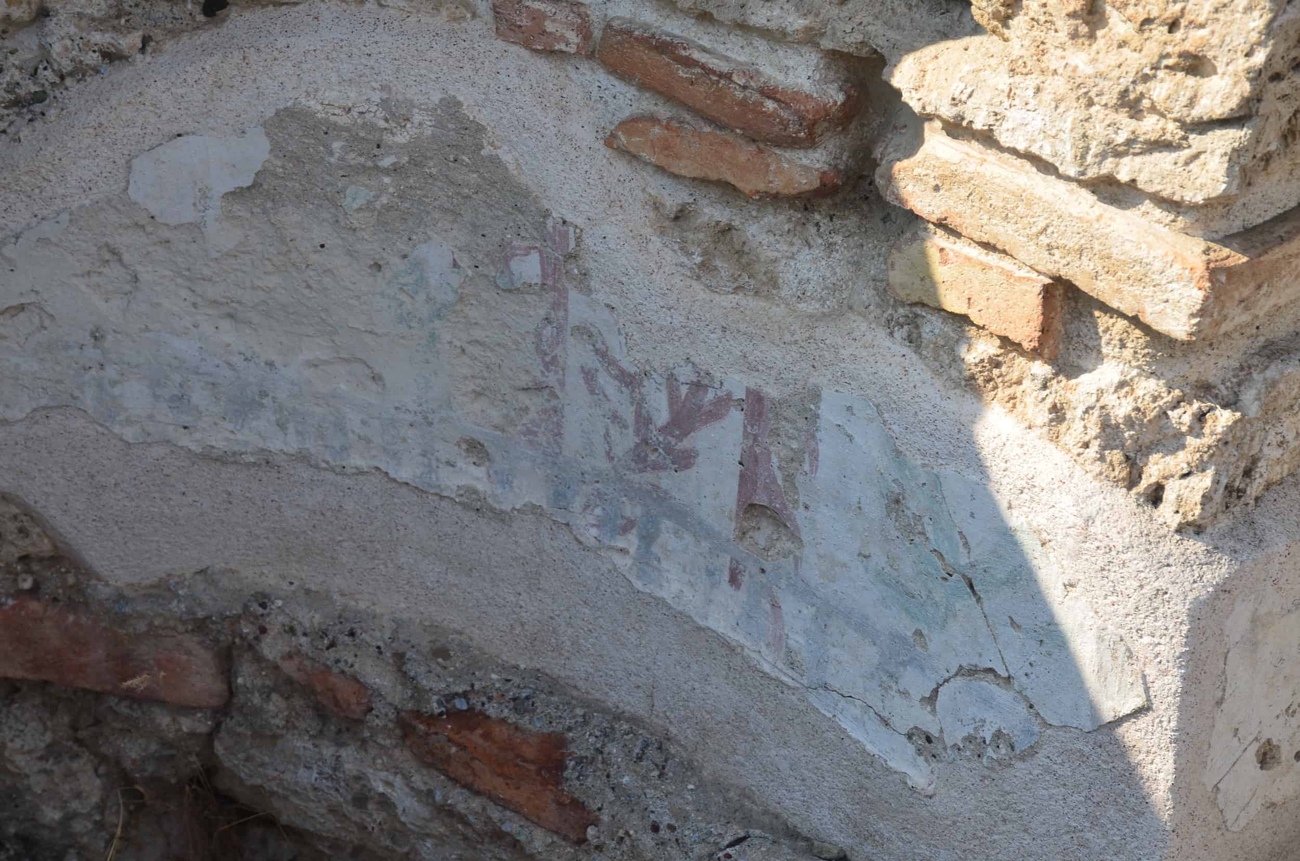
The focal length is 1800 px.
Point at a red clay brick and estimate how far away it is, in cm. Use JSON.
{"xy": [724, 86], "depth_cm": 177.2}
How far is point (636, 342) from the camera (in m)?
1.918
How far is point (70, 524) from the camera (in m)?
2.194
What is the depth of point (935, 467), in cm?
175.1
